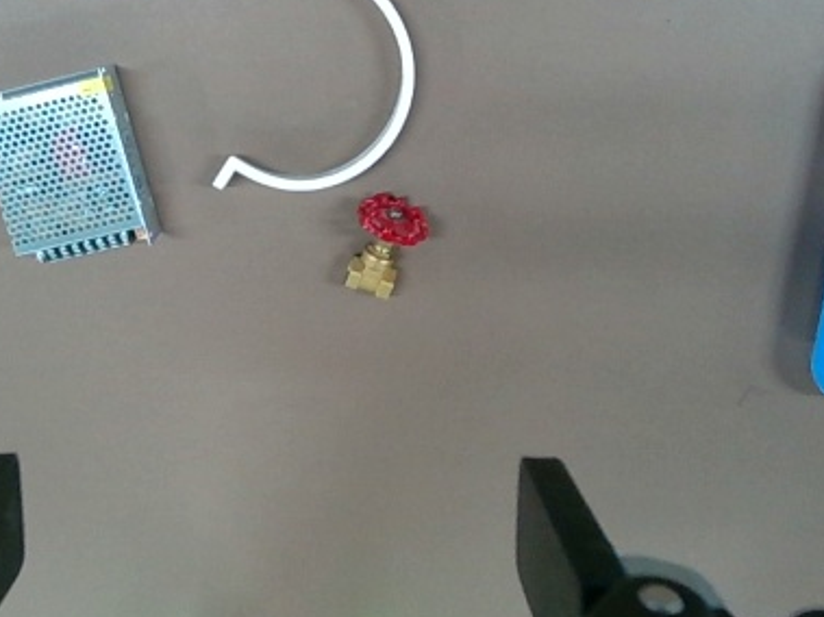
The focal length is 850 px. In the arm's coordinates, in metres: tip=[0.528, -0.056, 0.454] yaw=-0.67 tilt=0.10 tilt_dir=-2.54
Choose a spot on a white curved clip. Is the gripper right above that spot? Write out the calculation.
White curved clip: at (366, 159)
Going straight down, the gripper lands at: (326, 158)
Error right in the image ≈ 0.029 m
Error up in the image ≈ 0.002 m
Image right, in the arm's axes = (cos(yaw), sin(yaw)) = (cos(-0.67), sin(-0.67)) = (0.784, -0.621)
Image up, in the arm's axes = (-sin(yaw), cos(yaw)) = (0.621, 0.784)
Move = error right * image right + error up * image up = 0.029 * (0.784, -0.621) + 0.002 * (0.621, 0.784) = (0.024, -0.016) m
Target = tip + move = (0.528, -0.056) + (0.024, -0.016) = (0.552, -0.072) m
Distance to move = sqrt(0.024^2 + (-0.016)^2) = 0.029 m
Lined up (within 0.02 m)? 0.029 >= 0.02, so no
